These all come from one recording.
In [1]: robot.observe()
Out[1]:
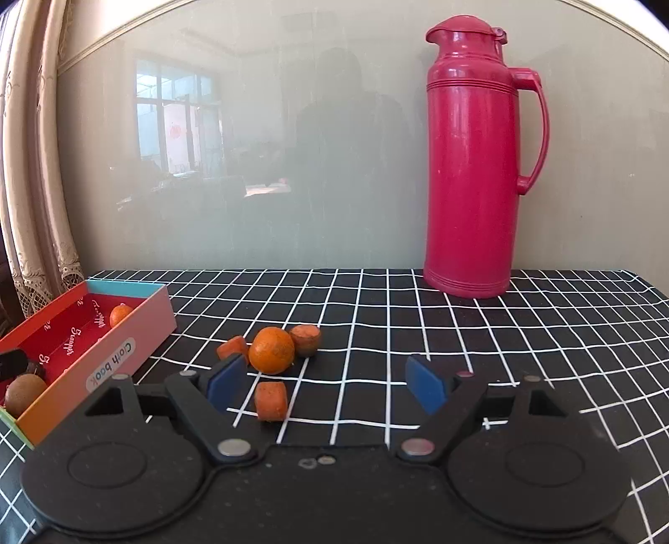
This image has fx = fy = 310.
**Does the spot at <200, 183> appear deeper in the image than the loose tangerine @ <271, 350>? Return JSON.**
{"answer": true}

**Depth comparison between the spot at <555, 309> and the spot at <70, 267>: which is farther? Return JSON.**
{"answer": "spot at <70, 267>"}

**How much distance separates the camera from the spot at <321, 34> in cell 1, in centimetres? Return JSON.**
{"answer_cm": 36.0}

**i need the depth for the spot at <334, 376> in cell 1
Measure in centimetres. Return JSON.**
{"answer_cm": 25.8}

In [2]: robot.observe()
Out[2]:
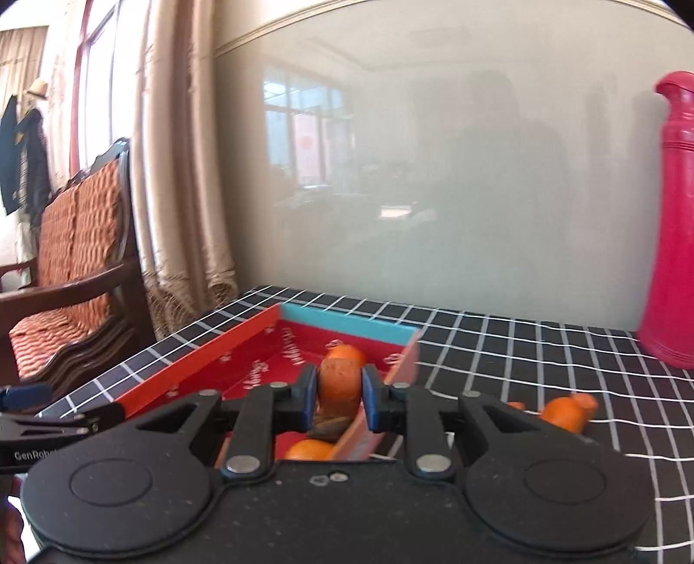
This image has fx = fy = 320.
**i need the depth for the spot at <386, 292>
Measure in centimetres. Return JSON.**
{"answer_cm": 53.4}

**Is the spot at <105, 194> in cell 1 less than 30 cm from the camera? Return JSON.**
{"answer": false}

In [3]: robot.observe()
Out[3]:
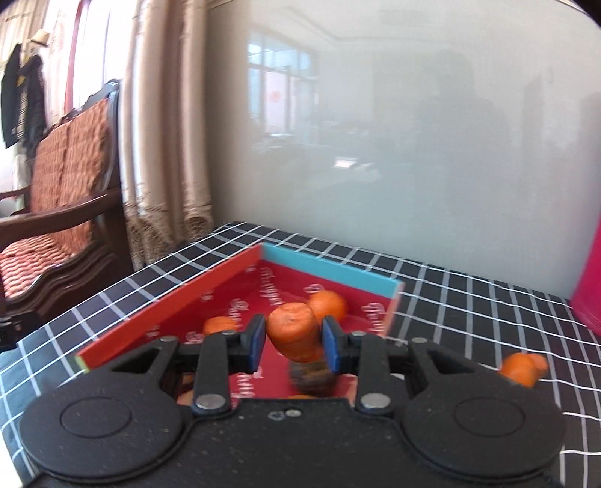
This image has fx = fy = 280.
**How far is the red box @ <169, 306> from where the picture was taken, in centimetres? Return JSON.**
{"answer_cm": 21.6}

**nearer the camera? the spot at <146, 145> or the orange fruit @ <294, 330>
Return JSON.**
{"answer": "orange fruit @ <294, 330>"}

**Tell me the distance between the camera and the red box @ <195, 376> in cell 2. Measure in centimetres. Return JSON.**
{"answer_cm": 26.0}

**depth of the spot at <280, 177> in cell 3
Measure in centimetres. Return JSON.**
{"answer_cm": 52.5}

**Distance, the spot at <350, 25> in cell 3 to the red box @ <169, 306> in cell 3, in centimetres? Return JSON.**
{"answer_cm": 48.9}

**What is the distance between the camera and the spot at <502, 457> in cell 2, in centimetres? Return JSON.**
{"answer_cm": 5.5}

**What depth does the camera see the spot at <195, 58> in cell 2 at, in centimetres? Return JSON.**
{"answer_cm": 45.3}

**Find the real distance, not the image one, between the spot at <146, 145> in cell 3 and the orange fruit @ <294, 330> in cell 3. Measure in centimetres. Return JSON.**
{"answer_cm": 51.9}

